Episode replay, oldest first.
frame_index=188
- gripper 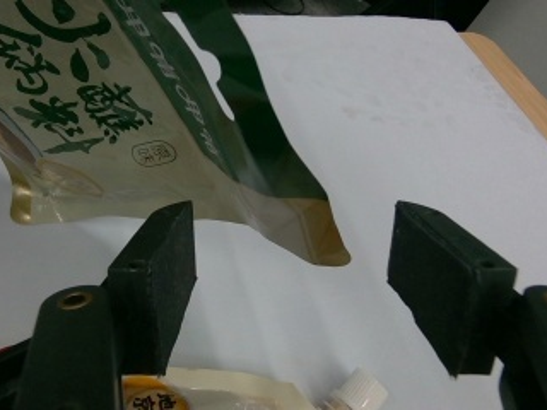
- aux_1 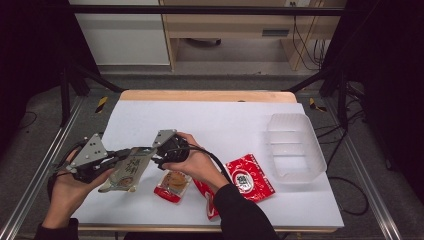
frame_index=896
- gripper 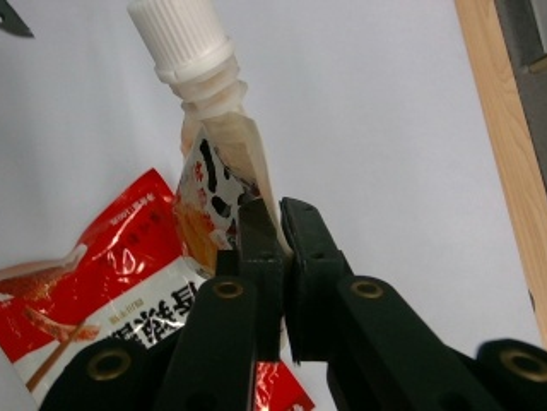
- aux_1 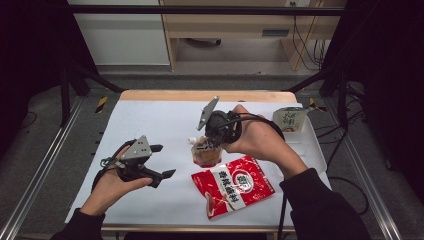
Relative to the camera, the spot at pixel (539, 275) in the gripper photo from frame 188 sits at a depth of 24.7 cm.
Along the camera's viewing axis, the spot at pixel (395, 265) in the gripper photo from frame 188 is 9.8 cm out.
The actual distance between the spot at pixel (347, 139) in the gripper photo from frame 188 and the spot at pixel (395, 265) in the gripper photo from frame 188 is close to 18.6 cm.
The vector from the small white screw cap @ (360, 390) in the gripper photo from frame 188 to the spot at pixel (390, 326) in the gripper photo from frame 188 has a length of 5.0 cm.
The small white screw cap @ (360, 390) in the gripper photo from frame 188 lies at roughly 16.2 cm from the camera.
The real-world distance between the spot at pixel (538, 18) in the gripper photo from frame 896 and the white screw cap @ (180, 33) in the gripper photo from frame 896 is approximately 161.4 cm.
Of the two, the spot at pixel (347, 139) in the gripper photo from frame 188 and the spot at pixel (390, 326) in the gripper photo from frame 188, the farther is the spot at pixel (347, 139) in the gripper photo from frame 188.
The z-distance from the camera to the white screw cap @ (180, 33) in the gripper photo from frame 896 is 8.2 cm.
